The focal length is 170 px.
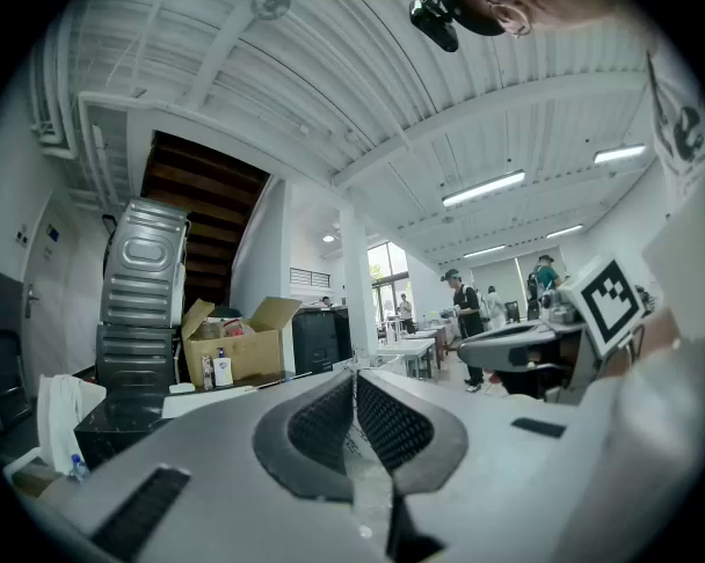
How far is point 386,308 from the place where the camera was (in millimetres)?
4572

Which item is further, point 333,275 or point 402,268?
point 333,275

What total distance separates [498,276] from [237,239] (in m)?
6.176

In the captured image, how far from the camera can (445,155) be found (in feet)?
5.519

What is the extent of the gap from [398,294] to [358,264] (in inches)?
112.10

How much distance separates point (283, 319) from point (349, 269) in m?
1.095

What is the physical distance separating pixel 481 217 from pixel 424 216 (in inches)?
52.43

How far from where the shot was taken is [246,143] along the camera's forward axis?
3.736 feet

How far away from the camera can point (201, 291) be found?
7.178ft

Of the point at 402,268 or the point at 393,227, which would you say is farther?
the point at 402,268

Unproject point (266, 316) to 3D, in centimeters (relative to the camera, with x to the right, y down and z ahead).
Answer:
(-68.0, 28.0, 128.1)

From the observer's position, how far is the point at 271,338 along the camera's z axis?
3.360ft

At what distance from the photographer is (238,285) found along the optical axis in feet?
7.438

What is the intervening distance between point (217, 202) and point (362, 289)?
1.943 meters

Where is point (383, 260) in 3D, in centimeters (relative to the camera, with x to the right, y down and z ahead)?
(84.7, -59.3, 475.4)

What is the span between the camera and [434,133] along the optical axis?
1.279m

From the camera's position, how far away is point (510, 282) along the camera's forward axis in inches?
158.26

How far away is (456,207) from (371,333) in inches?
104.51

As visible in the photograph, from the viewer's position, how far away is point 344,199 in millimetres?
2086

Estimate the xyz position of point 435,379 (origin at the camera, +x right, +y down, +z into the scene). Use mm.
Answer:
(1340, 1584, 2459)

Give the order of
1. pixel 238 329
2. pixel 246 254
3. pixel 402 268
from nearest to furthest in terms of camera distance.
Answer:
pixel 238 329 → pixel 246 254 → pixel 402 268

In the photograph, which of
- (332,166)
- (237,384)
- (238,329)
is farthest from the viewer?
(332,166)

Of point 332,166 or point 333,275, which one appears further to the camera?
point 333,275
